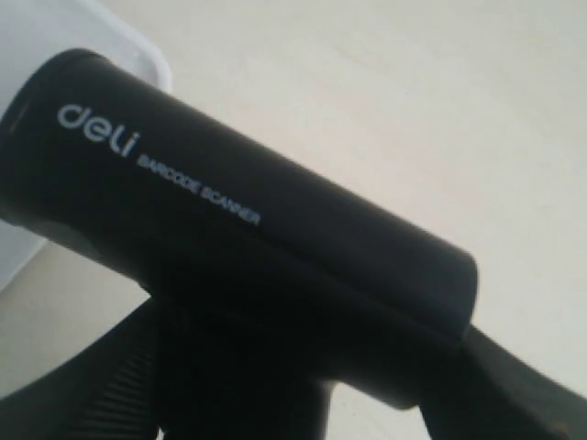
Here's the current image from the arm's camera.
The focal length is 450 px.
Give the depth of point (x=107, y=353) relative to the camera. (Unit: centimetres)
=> It's 8.8 cm away.
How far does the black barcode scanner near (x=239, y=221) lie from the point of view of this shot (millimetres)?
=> The depth is 88 mm.
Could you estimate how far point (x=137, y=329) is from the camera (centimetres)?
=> 9.7 cm from the camera.
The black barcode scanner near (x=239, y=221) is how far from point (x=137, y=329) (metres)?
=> roughly 0.034 m
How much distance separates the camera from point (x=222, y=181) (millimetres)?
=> About 90 mm from the camera.
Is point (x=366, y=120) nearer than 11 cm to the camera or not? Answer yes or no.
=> no
